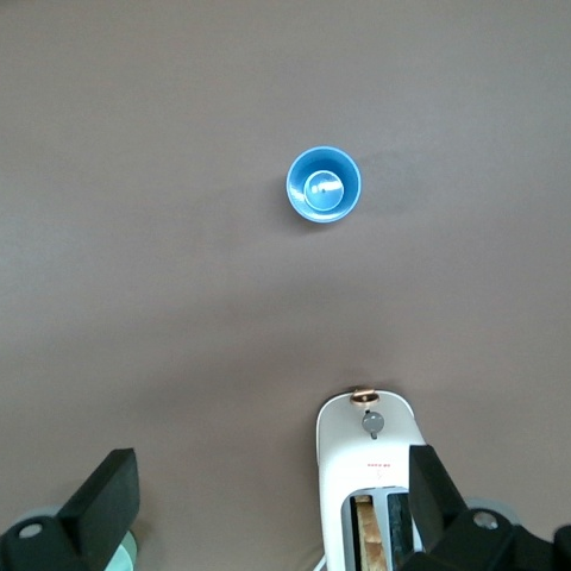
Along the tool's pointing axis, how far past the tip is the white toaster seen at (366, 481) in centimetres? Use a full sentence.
The white toaster seen at (366, 481) lies ahead of the gripper tips, along the gripper axis, by 30.8 cm.
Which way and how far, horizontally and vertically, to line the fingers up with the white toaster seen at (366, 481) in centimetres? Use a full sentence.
In the wrist camera view, aligning the jaws with the white toaster seen at (366, 481) takes a move of 8.1 cm to the right and 18.5 cm down.
